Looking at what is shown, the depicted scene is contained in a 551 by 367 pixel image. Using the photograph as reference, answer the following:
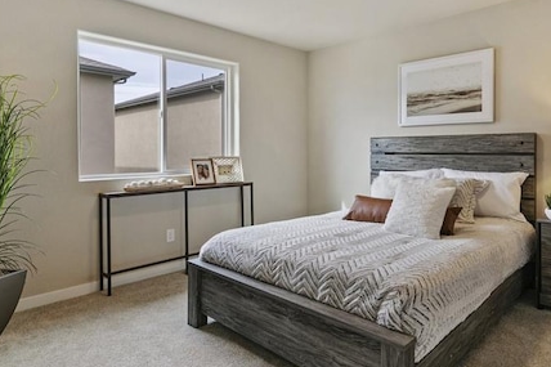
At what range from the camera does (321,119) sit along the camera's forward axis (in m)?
4.67

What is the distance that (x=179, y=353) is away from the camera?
2.30 m

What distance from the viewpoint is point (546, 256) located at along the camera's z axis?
2461 mm

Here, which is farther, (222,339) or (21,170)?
(21,170)

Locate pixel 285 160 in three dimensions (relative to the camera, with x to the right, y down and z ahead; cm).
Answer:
(15, -30, 466)

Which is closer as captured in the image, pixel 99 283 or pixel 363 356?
pixel 363 356

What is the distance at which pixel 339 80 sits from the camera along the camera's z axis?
173 inches

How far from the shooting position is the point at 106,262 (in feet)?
11.2

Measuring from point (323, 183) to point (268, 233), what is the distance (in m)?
2.31

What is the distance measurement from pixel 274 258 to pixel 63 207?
6.42 ft

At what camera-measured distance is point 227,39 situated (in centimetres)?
404

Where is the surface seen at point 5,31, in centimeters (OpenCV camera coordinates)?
(-191, -111, 288)

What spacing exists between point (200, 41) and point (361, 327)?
3261mm

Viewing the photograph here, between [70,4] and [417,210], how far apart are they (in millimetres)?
3108

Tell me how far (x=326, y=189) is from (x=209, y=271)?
2.48m

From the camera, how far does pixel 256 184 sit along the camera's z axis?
4431 mm

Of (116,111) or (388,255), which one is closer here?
(388,255)

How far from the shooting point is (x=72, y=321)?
282cm

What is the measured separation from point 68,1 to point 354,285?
10.1 ft

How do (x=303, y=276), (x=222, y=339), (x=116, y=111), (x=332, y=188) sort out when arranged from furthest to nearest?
1. (x=332, y=188)
2. (x=116, y=111)
3. (x=222, y=339)
4. (x=303, y=276)

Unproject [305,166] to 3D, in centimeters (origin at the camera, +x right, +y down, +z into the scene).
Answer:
(43, -23, 489)

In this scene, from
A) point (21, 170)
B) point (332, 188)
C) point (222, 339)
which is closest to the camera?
point (222, 339)

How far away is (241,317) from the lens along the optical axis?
2306mm
